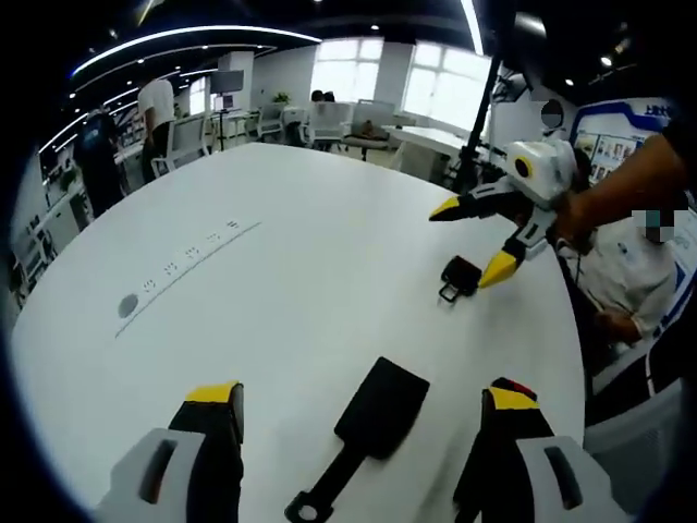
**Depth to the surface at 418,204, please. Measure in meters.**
It's 0.494 m away.

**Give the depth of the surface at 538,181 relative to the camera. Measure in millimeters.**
It's 179 mm away.

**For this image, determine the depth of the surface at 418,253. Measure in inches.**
I'd say 13.9 in.

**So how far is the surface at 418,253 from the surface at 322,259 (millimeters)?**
151 mm or so.

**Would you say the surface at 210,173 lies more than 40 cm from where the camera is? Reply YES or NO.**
YES

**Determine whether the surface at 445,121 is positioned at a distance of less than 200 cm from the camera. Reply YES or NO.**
NO

